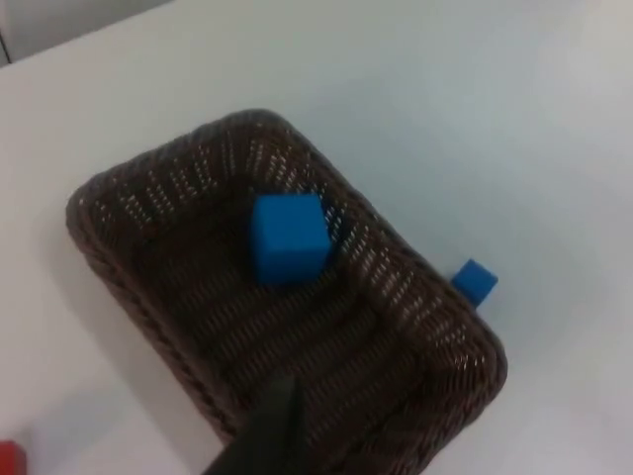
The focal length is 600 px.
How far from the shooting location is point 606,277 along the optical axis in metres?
0.547

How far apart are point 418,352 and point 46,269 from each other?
0.971 feet

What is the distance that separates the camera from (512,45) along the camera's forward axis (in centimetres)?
70.6

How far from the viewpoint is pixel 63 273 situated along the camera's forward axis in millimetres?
476

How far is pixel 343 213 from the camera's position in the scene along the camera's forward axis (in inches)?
18.75

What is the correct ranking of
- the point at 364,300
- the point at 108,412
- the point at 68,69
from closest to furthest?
the point at 108,412, the point at 364,300, the point at 68,69

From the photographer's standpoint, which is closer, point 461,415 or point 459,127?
point 461,415

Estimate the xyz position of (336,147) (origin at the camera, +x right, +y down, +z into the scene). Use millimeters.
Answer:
(16, -97, 586)

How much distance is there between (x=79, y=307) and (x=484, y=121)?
0.430 metres

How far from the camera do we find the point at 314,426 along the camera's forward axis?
42.9 cm

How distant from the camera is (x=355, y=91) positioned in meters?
0.630

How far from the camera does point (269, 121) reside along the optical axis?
0.504 meters

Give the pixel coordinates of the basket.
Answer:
[148,188]

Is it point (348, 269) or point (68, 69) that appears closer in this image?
point (348, 269)

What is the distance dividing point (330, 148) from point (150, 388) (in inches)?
10.94

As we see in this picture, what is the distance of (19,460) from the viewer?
0.383 metres

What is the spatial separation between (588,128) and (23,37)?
577 mm

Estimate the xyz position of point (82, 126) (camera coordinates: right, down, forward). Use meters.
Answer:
(-0.216, -0.111, 0.555)
